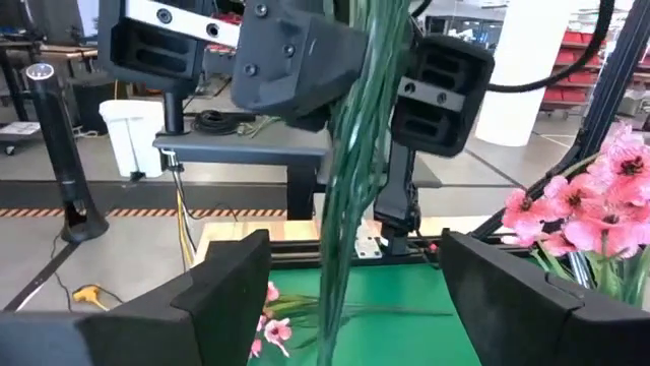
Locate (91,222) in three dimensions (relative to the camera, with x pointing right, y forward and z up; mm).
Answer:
(-1462, 2020, -223)

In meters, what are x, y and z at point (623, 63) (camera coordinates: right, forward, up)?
(0.503, 0.555, 0.209)

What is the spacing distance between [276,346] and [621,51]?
0.741m

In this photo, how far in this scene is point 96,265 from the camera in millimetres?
1769

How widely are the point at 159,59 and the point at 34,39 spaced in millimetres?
4123

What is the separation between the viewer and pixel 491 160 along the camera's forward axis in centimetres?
373.8

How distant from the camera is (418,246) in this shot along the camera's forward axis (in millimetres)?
703

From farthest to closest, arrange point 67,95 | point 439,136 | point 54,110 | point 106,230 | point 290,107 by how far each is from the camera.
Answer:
point 67,95 > point 106,230 > point 54,110 > point 439,136 > point 290,107

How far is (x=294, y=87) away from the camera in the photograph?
12.4 centimetres

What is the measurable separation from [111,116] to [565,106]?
648.5 cm

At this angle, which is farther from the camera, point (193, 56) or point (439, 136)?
point (439, 136)

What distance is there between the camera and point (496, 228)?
674mm

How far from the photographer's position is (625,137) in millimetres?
187

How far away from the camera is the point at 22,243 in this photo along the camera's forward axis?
6.217ft

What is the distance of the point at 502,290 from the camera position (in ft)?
0.244

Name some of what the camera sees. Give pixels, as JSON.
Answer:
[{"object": "green stems", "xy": [345, 203]}]

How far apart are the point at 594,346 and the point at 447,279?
0.049 metres

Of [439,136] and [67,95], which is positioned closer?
[439,136]
